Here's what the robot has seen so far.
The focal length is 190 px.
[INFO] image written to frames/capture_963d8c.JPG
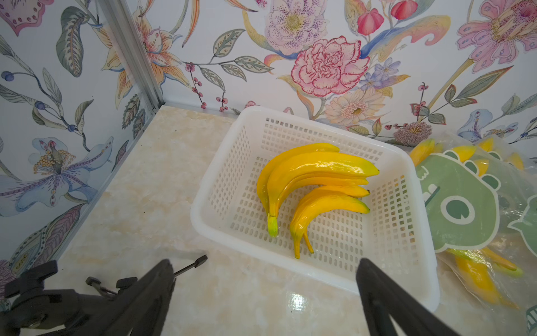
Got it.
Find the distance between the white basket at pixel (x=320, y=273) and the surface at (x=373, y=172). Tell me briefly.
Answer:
About 174 mm apart.
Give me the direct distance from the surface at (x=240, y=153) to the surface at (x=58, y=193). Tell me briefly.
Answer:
336 mm
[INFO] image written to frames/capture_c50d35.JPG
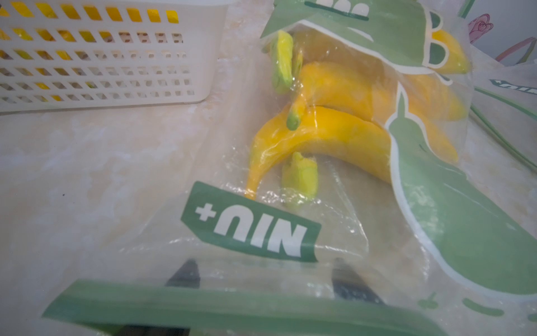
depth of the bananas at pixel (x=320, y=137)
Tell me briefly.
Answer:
144 mm.
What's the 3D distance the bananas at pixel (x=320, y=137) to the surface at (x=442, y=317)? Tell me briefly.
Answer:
They're about 145 mm apart.
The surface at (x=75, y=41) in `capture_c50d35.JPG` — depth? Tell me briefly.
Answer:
Somewhere near 122 mm.
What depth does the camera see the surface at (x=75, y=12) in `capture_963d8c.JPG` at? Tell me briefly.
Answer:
Somewhere near 318 mm.
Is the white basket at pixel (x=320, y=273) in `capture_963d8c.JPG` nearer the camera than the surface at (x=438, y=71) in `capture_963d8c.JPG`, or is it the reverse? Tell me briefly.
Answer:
The nearer one is the white basket at pixel (x=320, y=273) in `capture_963d8c.JPG`.
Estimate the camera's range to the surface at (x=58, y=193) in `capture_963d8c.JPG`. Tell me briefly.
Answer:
The camera is 343 mm from the surface at (x=58, y=193) in `capture_963d8c.JPG`.
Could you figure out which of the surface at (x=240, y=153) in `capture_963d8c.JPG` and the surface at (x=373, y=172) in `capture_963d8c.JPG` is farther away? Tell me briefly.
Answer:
Farther: the surface at (x=240, y=153) in `capture_963d8c.JPG`
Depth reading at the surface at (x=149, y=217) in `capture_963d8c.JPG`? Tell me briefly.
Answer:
Around 356 mm.
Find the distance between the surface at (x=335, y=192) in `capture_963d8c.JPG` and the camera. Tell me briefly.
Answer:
Maybe 357 mm.
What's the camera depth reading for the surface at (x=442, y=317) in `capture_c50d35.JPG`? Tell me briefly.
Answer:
Depth: 130 mm.
